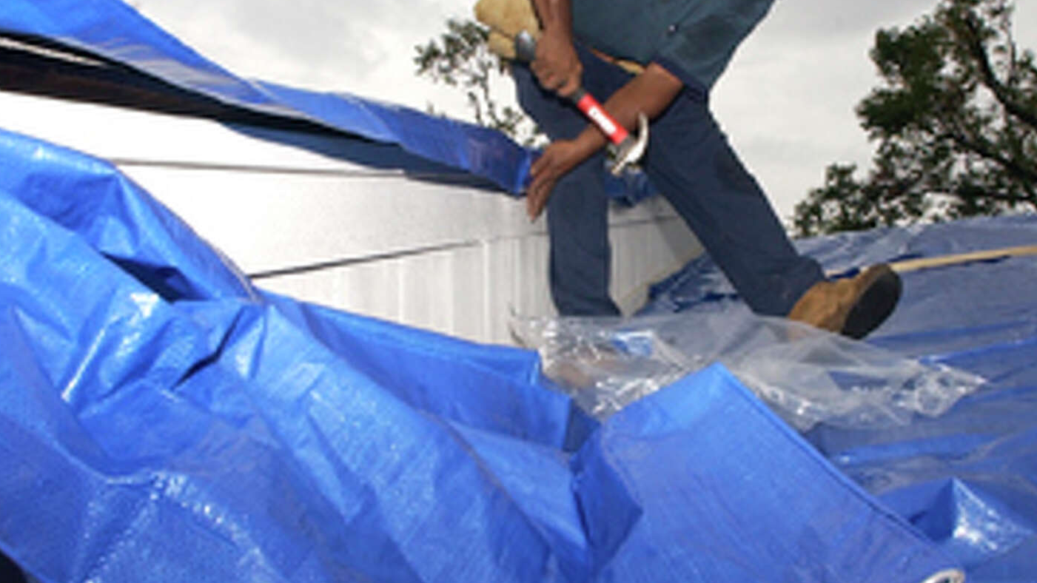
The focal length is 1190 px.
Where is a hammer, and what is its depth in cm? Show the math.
Position in the image: (599, 117)
Opposite edges: (514, 37), (642, 157)
Apparent size = sqrt((642 - 514)**2 + (157 - 37)**2) = 175 px
Real size ~ 36.0 cm
Distance from the camera = focal length * real size / apparent size = 1190 * 36.0 / 175 = 244.8 cm
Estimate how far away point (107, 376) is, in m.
1.068
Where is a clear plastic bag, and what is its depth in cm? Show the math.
Position in the image: (751, 356)
Opposite edges: (517, 339), (975, 388)
Apparent size = sqrt((975 - 517)**2 + (388 - 339)**2) = 461 px
Real size ~ 77.7 cm
Distance from the camera = focal length * real size / apparent size = 1190 * 77.7 / 461 = 200.6 cm
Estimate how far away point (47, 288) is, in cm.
108.1
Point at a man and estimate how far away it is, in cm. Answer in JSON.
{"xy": [670, 68], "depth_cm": 245.8}
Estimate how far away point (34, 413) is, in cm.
101.1
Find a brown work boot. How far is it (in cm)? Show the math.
Position in the image: (850, 302)
Opposite edges: (790, 318), (902, 288)
Apparent size = sqrt((902 - 790)**2 + (318 - 288)**2) = 116 px
Real size ~ 24.8 cm
Distance from the camera = focal length * real size / apparent size = 1190 * 24.8 / 116 = 254.4 cm
